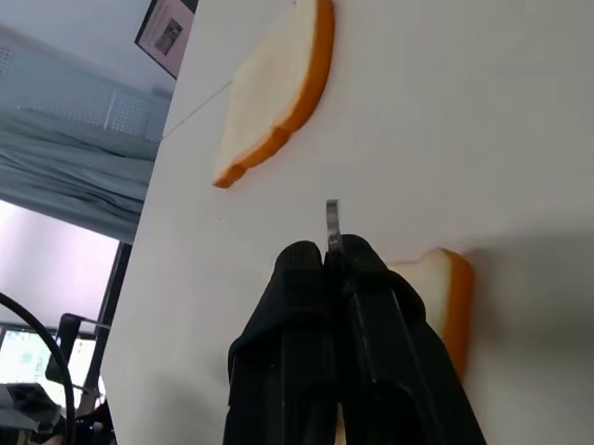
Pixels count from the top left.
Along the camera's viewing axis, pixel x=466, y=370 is 0.12 meters out.
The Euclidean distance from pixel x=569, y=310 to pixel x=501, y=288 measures 0.02 meters.
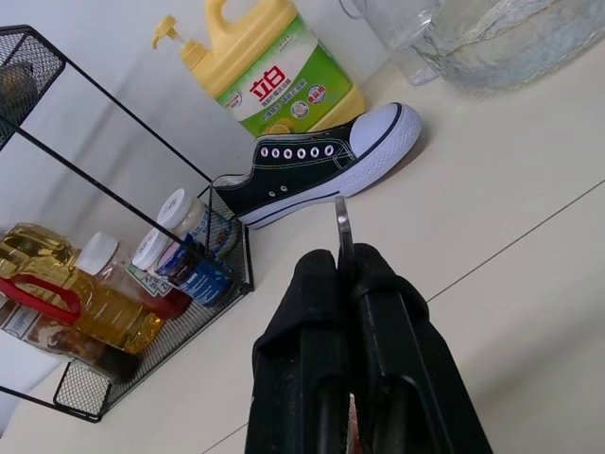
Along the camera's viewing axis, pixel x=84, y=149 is 0.54 meters out.
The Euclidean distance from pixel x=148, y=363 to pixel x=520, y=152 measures 0.47 meters.
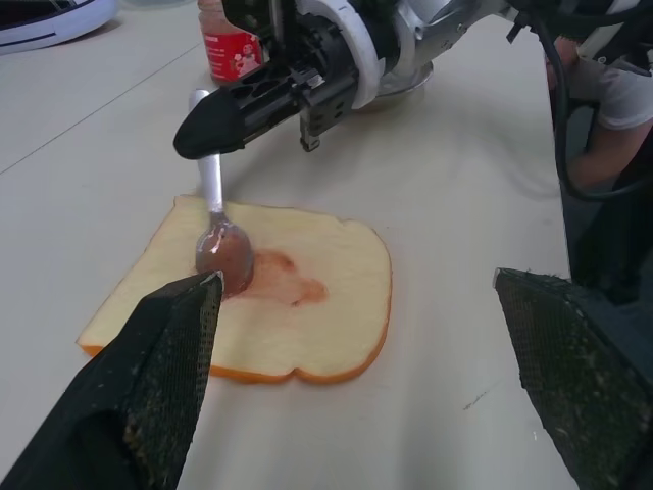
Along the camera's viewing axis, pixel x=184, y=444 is 0.07 meters out.
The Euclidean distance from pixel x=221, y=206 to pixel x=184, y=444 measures 0.18 meters.
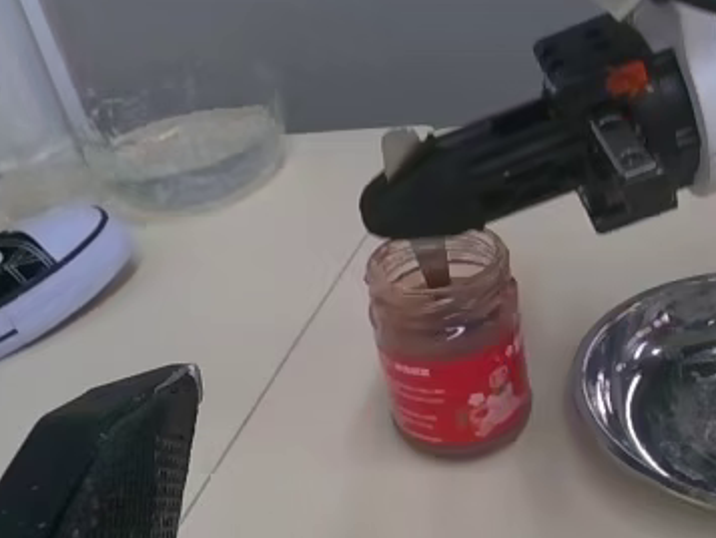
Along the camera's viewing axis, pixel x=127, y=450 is 0.08 meters out.
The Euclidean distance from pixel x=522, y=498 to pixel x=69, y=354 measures 0.27 meters.
